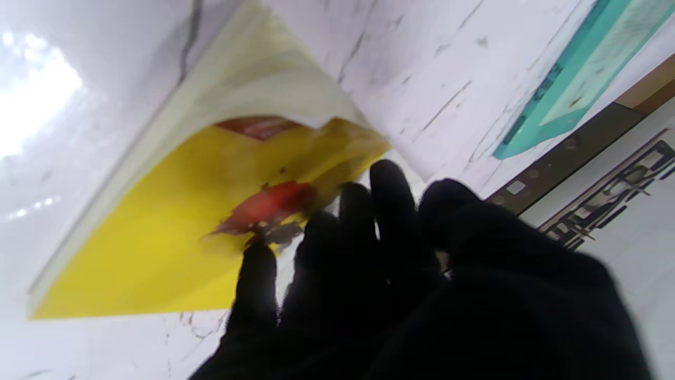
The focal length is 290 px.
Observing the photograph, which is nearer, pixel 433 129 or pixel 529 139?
pixel 433 129

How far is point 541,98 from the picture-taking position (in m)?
0.248

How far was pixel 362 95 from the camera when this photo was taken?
0.125 m

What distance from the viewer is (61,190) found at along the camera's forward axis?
0.259 feet

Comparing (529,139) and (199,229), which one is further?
(529,139)

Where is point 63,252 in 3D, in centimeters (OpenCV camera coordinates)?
(-8.5, 2.0, 9.1)

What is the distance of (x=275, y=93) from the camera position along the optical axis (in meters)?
0.096

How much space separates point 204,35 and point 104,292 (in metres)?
0.103

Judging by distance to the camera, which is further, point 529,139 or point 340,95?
point 529,139

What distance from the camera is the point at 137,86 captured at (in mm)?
74

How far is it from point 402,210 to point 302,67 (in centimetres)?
6.0

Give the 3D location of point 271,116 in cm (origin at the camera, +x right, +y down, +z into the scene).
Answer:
(-2.0, -2.6, 10.1)

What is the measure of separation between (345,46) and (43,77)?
0.086m

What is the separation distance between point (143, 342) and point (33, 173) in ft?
0.363

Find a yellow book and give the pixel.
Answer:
(158,227)

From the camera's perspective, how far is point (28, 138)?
0.068m

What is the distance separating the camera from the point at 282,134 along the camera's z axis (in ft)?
0.354

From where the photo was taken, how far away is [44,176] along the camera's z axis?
0.075 m
